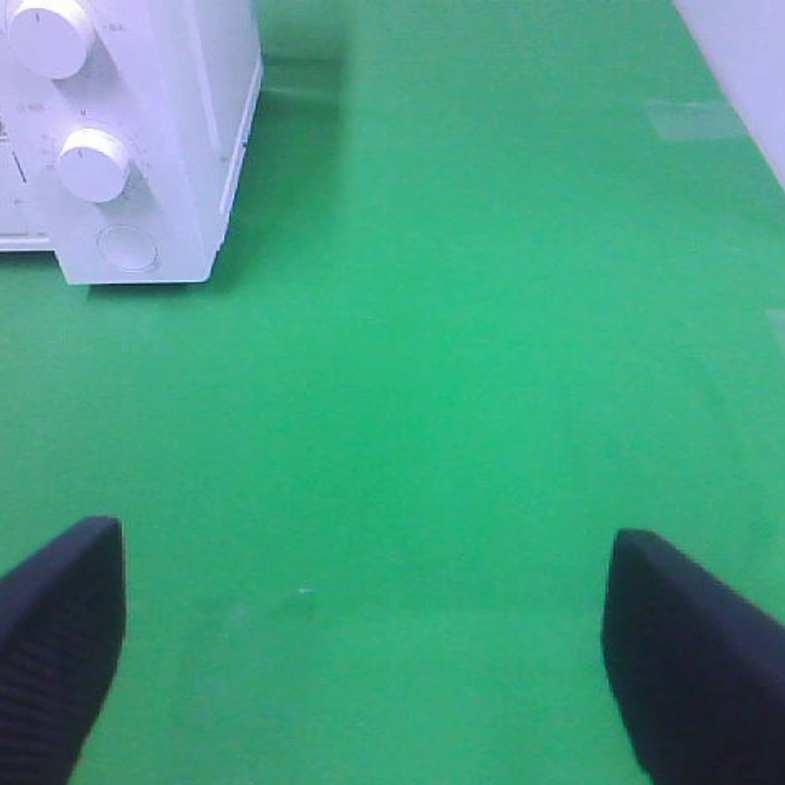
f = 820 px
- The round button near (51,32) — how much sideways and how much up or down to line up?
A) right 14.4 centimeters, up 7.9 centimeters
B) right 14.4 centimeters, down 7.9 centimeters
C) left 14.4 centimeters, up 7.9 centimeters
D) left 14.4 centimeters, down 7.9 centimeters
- C
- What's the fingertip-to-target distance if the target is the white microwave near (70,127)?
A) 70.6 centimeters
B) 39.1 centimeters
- B
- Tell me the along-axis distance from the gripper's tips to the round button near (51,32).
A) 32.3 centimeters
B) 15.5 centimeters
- A
